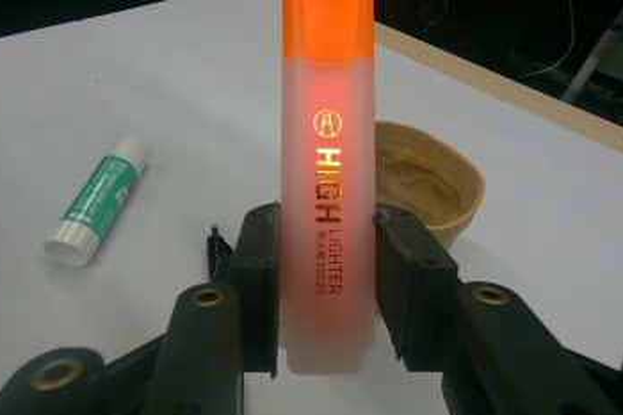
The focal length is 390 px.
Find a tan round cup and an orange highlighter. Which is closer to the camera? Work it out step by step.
Tan round cup: at (431, 182), depth ~ 21.0 cm
Orange highlighter: at (328, 38), depth ~ 8.2 cm
Compare the depths: 8.2 < 21.0
Closer: orange highlighter
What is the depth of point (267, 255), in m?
0.076
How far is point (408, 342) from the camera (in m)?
0.077
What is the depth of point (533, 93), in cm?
43.9
